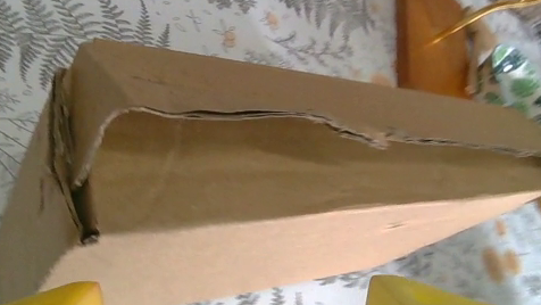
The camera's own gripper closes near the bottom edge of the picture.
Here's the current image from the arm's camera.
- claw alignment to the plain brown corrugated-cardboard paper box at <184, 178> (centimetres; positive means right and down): -1.4, -0.7
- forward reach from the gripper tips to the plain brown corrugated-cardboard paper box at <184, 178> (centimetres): 3.9
